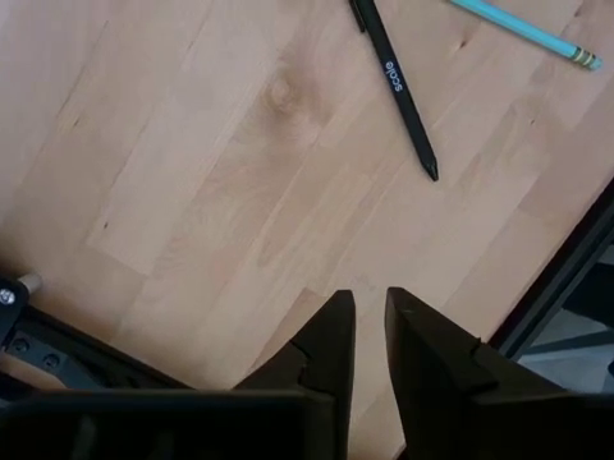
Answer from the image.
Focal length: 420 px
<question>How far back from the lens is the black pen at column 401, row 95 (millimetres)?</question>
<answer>259 millimetres</answer>
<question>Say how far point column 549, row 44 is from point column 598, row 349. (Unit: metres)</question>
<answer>1.042 metres</answer>
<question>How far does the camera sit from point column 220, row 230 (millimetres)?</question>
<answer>280 millimetres</answer>
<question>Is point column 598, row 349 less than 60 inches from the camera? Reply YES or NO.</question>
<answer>YES</answer>
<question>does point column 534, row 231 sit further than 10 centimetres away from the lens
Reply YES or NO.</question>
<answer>YES</answer>
